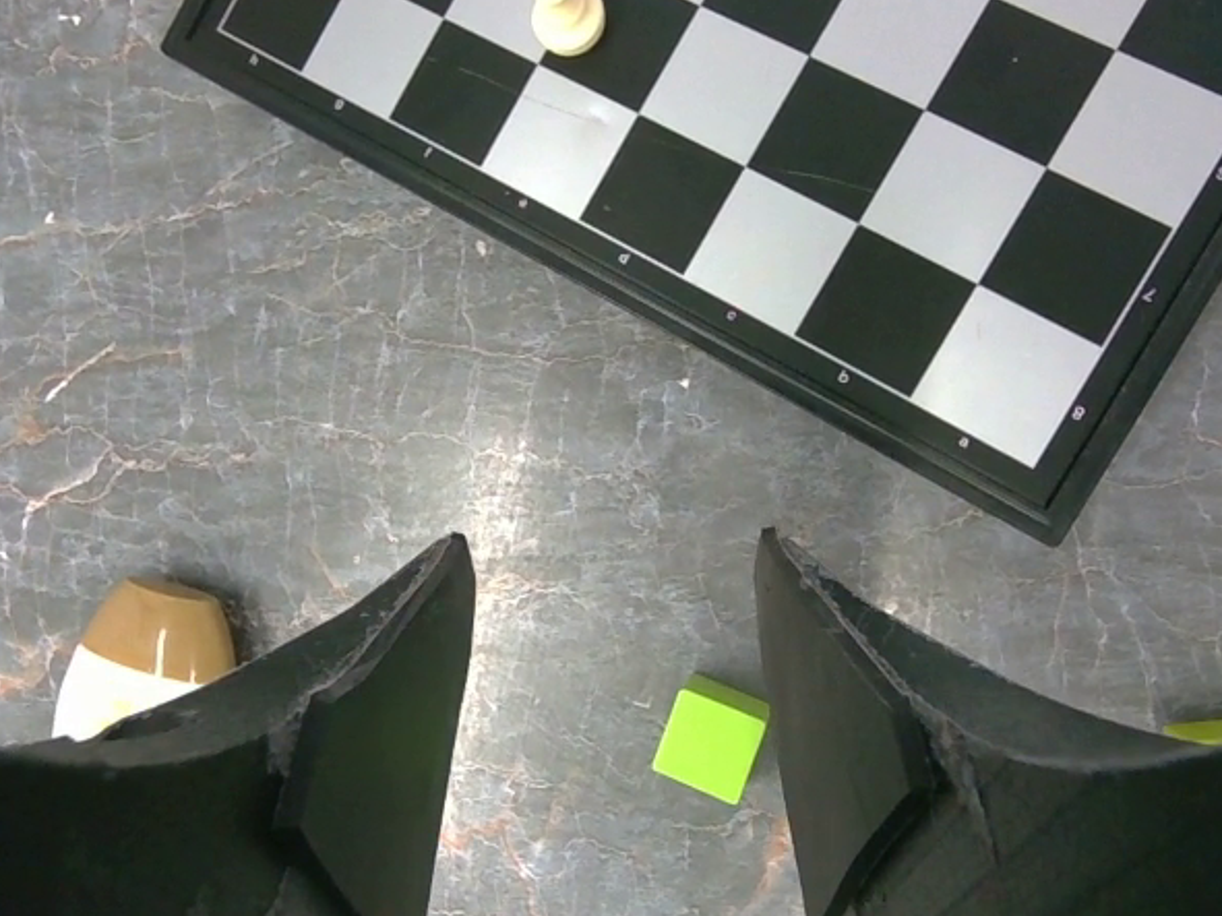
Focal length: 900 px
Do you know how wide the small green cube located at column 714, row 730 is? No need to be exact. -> 25 millimetres
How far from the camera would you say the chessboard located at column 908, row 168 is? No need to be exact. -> 242 millimetres
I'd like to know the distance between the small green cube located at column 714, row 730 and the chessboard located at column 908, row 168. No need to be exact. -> 161 millimetres
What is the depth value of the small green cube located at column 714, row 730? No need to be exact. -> 240 millimetres
